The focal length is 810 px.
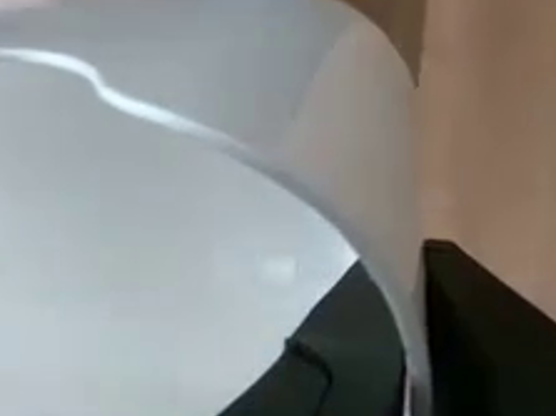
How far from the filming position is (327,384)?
0.067 meters

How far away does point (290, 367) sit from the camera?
0.232ft

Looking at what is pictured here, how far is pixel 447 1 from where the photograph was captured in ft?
1.099

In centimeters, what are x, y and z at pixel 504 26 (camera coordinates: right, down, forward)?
(9.5, -7.6, 32.6)

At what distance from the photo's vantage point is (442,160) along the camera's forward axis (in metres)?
0.354

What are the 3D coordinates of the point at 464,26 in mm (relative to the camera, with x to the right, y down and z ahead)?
(80, -77, 334)

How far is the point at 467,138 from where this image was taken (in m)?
0.346

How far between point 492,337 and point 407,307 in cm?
1.1

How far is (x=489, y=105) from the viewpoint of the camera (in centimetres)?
33.8

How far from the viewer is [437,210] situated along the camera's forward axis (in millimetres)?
361

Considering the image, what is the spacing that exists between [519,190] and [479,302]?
271 millimetres

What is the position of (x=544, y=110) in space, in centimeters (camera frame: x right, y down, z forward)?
(11.2, -4.0, 32.8)

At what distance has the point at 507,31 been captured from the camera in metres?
0.327

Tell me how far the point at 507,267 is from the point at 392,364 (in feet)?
0.970

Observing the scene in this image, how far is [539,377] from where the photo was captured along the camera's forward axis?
67 mm

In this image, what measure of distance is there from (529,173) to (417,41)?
0.075m

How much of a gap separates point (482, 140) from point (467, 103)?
0.057 feet
